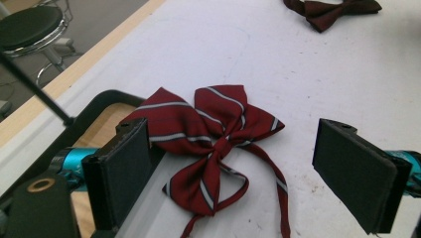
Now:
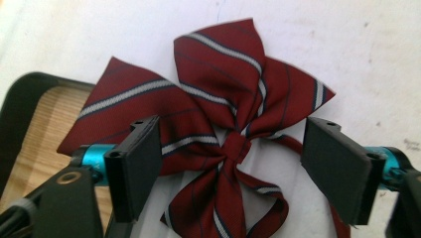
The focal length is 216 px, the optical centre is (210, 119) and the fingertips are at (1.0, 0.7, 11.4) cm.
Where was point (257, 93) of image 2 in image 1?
[239, 120]
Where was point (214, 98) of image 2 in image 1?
[213, 119]
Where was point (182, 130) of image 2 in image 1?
[190, 130]
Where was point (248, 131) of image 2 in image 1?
[230, 137]
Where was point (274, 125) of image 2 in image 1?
[246, 136]
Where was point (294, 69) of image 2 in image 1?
[263, 111]
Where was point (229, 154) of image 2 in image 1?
[217, 147]
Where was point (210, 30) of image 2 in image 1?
[218, 87]
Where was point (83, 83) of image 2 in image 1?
[139, 99]
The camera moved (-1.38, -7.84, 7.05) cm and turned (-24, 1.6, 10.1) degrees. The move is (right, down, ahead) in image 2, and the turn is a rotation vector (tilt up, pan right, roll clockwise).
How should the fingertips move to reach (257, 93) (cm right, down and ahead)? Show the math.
Same point in image 1: (239, 120)
Lens distortion: small
With the camera's turn undone = (239, 120) rotated by (24, -1.6, -10.1) degrees = (226, 19)
Parallax in y = 19 − 93 = -74 px
Pixels from centre = 19 − 119 = -100 px
Depth = (focal length × move down − pixels from centre × move ahead) / parallax = (216 × (-7.84) − (-100) × 7.05) / (-74) = (-1693.44 − (-705)) / (-74) = -988.44 / (-74) = 13.4 cm
Right of the camera = (x − centre x) × depth / focal length = (257 − 210) × 13.4 / 216 = 2.9 cm
Down from the camera = (y − centre y) × depth / focal length = (93 − 119) × 13.4 / 216 = -1.6 cm
From the fingertips = (right, down, depth) − fingertips = (2.9, -1.6, 13.4) − (1.0, 0.7, 11.4) = (1.9, -2.3, 2.0) cm
Between the fingers? no
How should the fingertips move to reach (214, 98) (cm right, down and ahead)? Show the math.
Same point in image 1: (213, 119)
Lens distortion: small
With the camera's turn undone = (213, 119) rotated by (24, -1.6, -10.1) degrees = (198, 23)
Parallax in y = 23 − 98 = -75 px
Pixels from centre = 23 − 119 = -96 px
Depth = (focal length × move down − pixels from centre × move ahead) / parallax = (216 × (-7.84) − (-96) × 7.05) / (-75) = (-1693.44 − (-676.8)) / (-75) = -1016.64 / (-75) = 13.6 cm
Right of the camera = (x − centre x) × depth / focal length = (214 − 210) × 13.6 / 216 = 0.3 cm
Down from the camera = (y − centre y) × depth / focal length = (98 − 119) × 13.6 / 216 = -1.3 cm
From the fingertips = (right, down, depth) − fingertips = (0.3, -1.3, 13.6) − (1.0, 0.7, 11.4) = (-0.7, -2.0, 2.2) cm
Between the fingers? no
